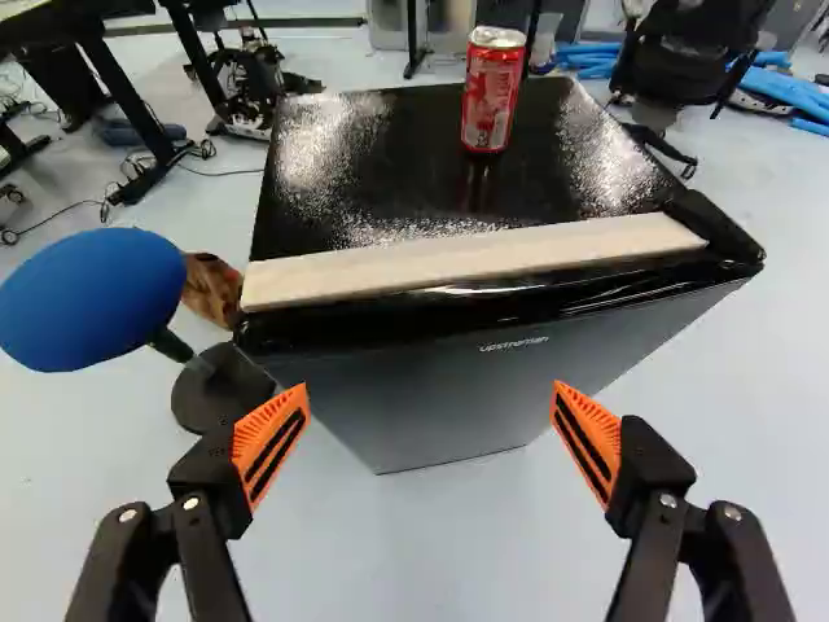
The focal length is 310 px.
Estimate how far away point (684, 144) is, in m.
1.91
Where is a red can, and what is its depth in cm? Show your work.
Location: (492, 91)
Endpoints: (464, 87), (516, 93)
Size in pixels = √((516 − 464)² + (93 − 87)²) = 52 px
Physical size ≈ 5.6 cm
Depth = focal length × physical size ÷ size in pixels = 310 × 5.6 ÷ 52 = 33.4 cm
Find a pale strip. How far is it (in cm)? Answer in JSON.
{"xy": [472, 259], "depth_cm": 28.0}
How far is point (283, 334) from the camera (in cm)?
24.7
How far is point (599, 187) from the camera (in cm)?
34.4
